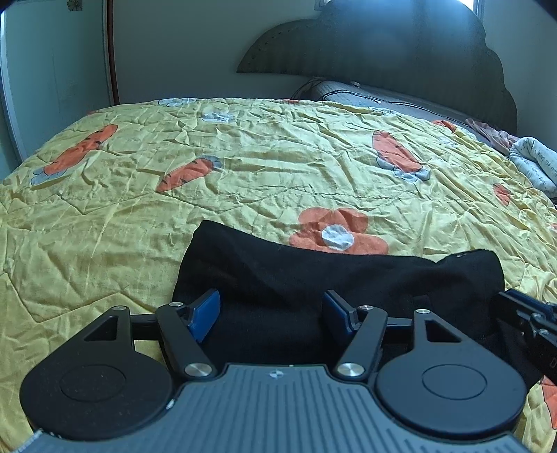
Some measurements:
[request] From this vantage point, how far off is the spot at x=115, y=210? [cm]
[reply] 25.2 cm
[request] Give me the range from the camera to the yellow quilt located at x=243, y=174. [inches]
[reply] 12.6 in
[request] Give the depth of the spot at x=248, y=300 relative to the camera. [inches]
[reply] 6.0 in
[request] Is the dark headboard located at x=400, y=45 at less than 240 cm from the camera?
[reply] yes
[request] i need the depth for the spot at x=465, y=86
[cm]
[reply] 108.3 cm
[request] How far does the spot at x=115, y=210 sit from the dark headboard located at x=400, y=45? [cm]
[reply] 148.5 cm
